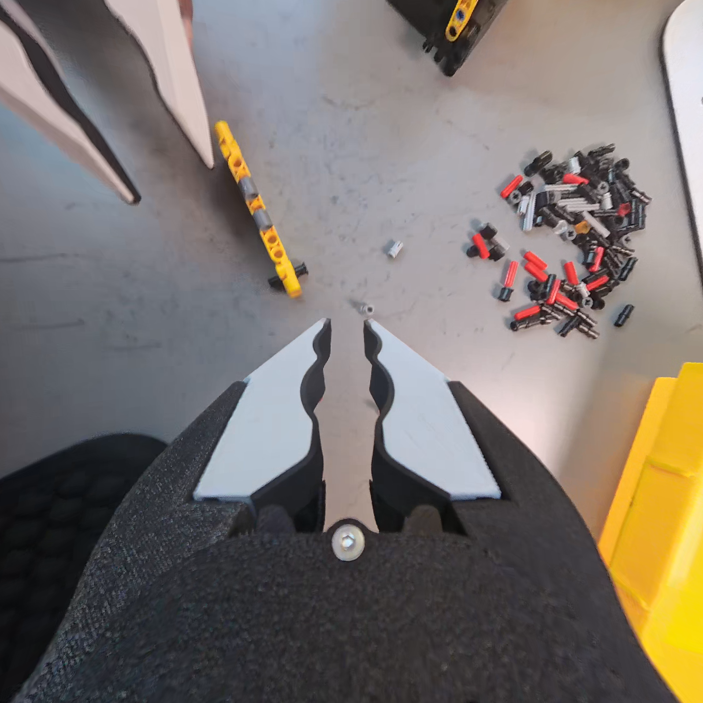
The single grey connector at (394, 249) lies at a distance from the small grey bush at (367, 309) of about 4.0 centimeters.
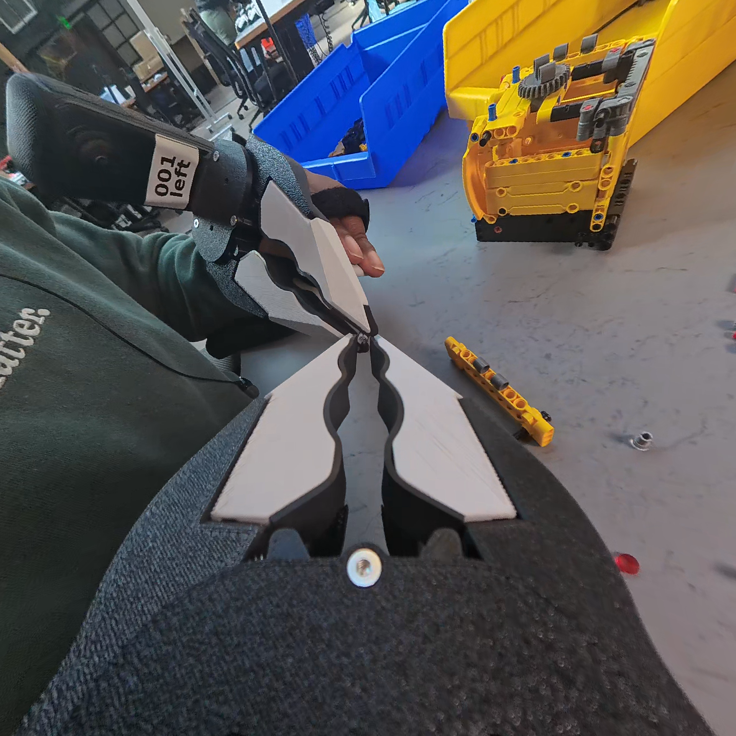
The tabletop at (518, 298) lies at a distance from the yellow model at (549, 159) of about 9.1 centimeters.
